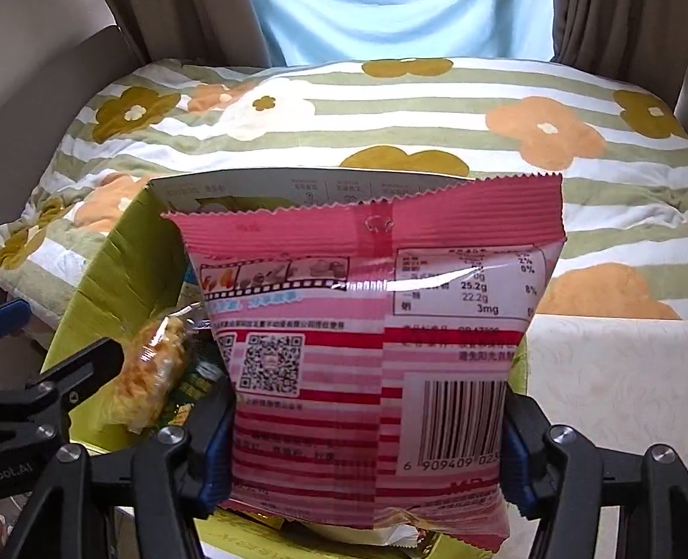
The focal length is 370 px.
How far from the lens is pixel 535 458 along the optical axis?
2.88 inches

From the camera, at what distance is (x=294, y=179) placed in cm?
28.9

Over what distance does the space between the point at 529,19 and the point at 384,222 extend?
1458mm

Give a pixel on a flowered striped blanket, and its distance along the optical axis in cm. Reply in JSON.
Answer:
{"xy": [424, 125], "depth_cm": 79.9}

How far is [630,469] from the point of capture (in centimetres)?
6.3

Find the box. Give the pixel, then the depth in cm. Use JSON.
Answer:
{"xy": [120, 277], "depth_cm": 30.6}

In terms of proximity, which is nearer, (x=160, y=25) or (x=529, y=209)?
(x=529, y=209)

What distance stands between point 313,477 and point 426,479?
0.030m

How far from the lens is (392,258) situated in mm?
101

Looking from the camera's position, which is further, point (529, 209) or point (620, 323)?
point (620, 323)

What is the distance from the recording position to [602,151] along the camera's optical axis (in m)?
0.667

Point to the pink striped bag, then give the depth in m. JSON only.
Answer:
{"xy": [375, 337], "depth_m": 0.091}

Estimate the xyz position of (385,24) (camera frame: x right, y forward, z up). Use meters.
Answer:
(0.146, 1.157, 0.958)

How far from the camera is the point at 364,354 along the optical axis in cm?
9.0

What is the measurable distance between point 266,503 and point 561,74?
47.16 inches

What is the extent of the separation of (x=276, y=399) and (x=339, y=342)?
0.073 feet

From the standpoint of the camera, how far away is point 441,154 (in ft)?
2.421

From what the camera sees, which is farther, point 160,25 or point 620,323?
point 160,25

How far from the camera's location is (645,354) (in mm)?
262

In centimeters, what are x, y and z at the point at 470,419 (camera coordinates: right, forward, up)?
(3.2, 8.8, -3.7)
